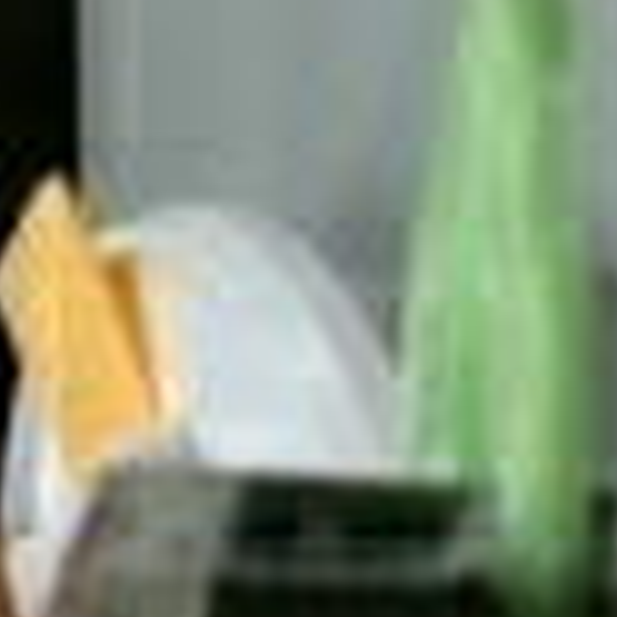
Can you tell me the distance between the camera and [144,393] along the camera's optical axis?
0.357 metres

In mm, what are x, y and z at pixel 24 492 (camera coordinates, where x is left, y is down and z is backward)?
(78, 52, -430)

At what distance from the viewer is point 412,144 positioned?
405 mm

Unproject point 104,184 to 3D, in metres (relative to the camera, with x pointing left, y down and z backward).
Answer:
(0.079, -0.049, -0.611)

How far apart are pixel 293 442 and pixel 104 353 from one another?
10.0cm

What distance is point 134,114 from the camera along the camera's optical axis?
0.586m

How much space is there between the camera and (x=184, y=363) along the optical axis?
1.108 feet

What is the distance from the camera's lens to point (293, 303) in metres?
0.260

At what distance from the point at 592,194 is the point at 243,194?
17.9 centimetres

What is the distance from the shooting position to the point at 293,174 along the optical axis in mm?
467

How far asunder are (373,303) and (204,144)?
0.436ft

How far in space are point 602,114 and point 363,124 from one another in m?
0.105

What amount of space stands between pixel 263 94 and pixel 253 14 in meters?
0.026

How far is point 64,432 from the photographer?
381mm

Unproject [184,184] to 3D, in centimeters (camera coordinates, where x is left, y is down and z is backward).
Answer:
(4.3, -4.4, -54.1)

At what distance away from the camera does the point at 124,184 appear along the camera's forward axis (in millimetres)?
594

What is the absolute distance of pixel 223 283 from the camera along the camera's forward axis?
1.024 feet

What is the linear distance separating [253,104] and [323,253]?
69 mm

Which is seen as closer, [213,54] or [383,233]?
[383,233]
